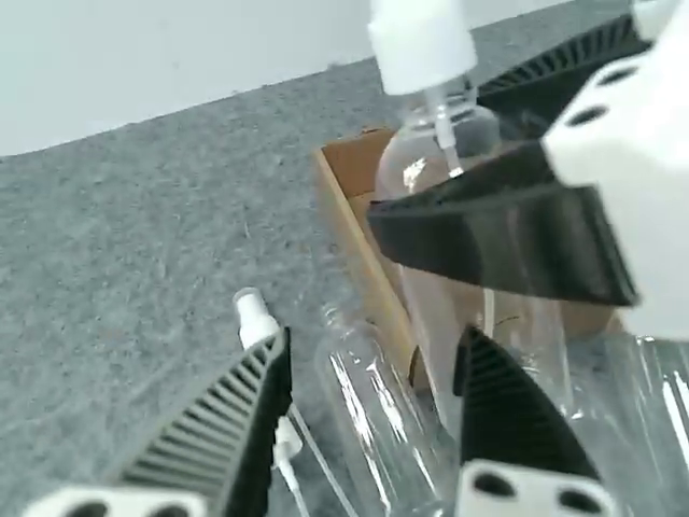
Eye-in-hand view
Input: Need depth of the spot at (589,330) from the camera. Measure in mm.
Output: about 266 mm
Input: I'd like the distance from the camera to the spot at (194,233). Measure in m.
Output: about 0.400 m
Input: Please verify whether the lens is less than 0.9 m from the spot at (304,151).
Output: yes
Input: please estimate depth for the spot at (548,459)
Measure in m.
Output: about 0.080 m
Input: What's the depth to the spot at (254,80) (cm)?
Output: about 55.1 cm
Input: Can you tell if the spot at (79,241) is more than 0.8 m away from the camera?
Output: no
